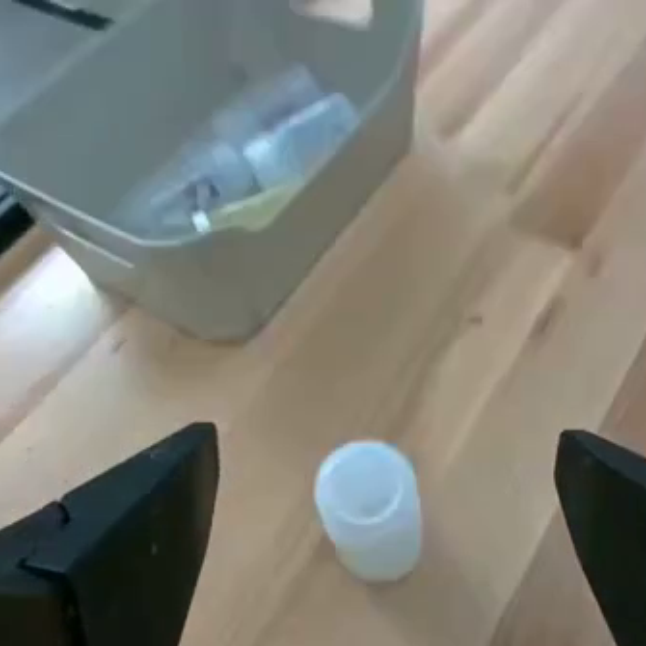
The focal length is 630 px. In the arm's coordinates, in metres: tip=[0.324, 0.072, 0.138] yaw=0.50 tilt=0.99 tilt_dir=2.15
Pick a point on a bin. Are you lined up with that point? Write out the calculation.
Bin: pixel (110, 116)
Spot straight below the gripper: (417, 638)
Offset right in the image ≈ -0.143 m
Offset up in the image ≈ 0.247 m
Image right, in the arm's axes = (cos(yaw), sin(yaw)) = (cos(0.50), sin(0.50)) = (0.878, 0.479)
Image up, in the arm's axes = (-sin(yaw), cos(yaw)) = (-0.479, 0.878)
Move = offset right * image right + offset up * image up = -0.143 * (0.878, 0.479) + 0.247 * (-0.479, 0.878) = (-0.244, 0.148) m
Goal = tip + move = (0.324, 0.072) + (-0.244, 0.148) = (0.080, 0.220) m
Distance to move = sqrt((-0.244)^2 + 0.148^2) = 0.285 m
Lined up (within 0.02 m)? 0.285 >= 0.02, so no
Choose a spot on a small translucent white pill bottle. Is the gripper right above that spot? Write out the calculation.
Small translucent white pill bottle: pixel (367, 500)
Spot straight below the gripper: (417, 638)
Offset right in the image ≈ -0.012 m
Offset up in the image ≈ 0.027 m
Image right, in the arm's axes = (cos(yaw), sin(yaw)) = (cos(0.50), sin(0.50)) = (0.878, 0.479)
Image up, in the arm's axes = (-sin(yaw), cos(yaw)) = (-0.479, 0.878)
Move = offset right * image right + offset up * image up = -0.012 * (0.878, 0.479) + 0.027 * (-0.479, 0.878) = (-0.023, 0.018) m
Goal = tip + move = (0.324, 0.072) + (-0.023, 0.018) = (0.301, 0.090) m
Distance to move = sqrt((-0.023)^2 + 0.018^2) = 0.029 m
Lined up (within 0.02 m)? 0.029 >= 0.02, so no
